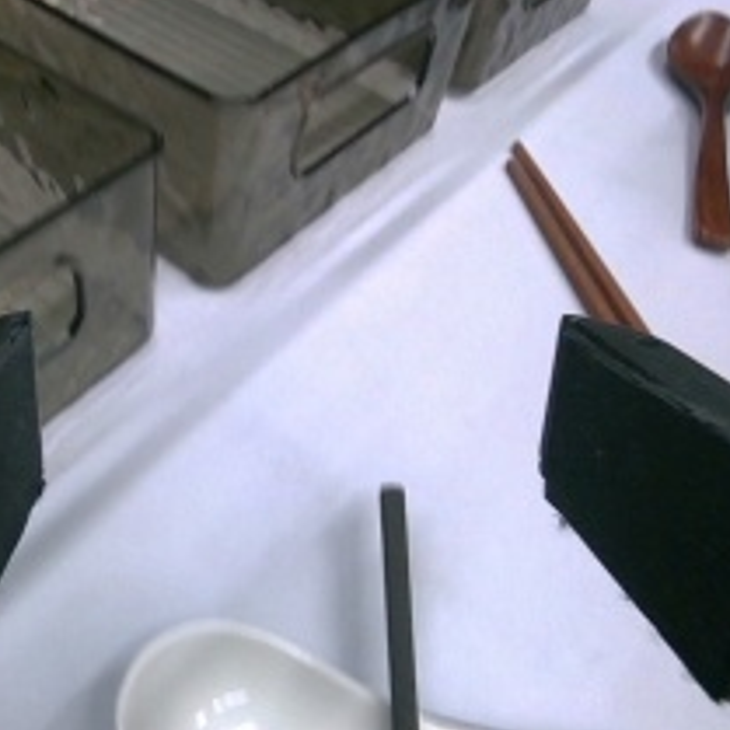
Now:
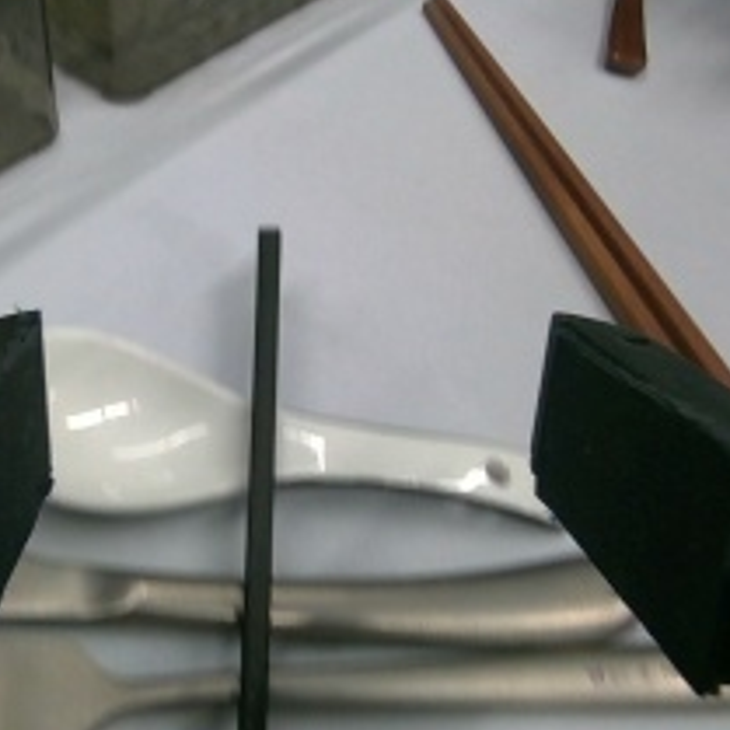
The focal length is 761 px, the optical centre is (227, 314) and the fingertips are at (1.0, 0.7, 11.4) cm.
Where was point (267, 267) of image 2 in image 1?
[393, 536]
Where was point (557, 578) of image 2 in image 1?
out of view
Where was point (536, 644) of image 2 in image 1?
out of view
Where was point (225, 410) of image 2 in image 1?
[360, 707]
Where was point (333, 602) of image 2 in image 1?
out of view
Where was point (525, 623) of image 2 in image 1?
out of view
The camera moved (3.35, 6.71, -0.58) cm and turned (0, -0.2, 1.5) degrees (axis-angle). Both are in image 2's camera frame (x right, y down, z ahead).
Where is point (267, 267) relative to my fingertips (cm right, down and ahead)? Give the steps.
Match in image 1: (393, 536)
Lens distortion: small
With the camera's turn undone = (393, 536) rotated by (0, 0.2, -1.5) degrees = (402, 532)
Disparity in y = 532 - 267 = 265 px
Pixels from centre = 532 - 314 = 218 px
Depth = (focal length × move down - pixels from centre × move ahead) / disparity = (761 × 6.71 - 218 × (-0.58)) / 265 = (5106.31 - (-126.44)) / 265 = 5232.75 / 265 = 19.7 cm
Right of the camera = (x - centre x) × depth / focal length = (267 - 227) × 19.7 / 761 = 1.0 cm
Down from the camera = (y - centre y) × depth / focal length = (267 - 314) × 19.7 / 761 = -1.2 cm
From the fingertips = (right, down, depth) - fingertips = (1.0, -1.2, 19.7) - (1.0, 0.7, 11.4) = (0.0, -1.9, 8.3) cm
Would the fingertips close on that exact spot? no
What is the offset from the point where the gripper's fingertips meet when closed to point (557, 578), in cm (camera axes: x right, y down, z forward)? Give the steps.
Match in image 1: out of view, so can't triangulate
Depth by eye ≈ 16.0 cm
Right of the camera = (x - centre x) × depth / focal length = (557 - 227) × 16.0 / 761 = 6.9 cm
Down from the camera = (y - centre y) × depth / focal length = (578 - 314) × 16.0 / 761 = 5.6 cm
From the fingertips = (right, down, depth) - fingertips = (6.9, 5.6, 16.0) - (1.0, 0.7, 11.4) = (5.9, 4.9, 4.6) cm
Would the fingertips close on that exact spot? no
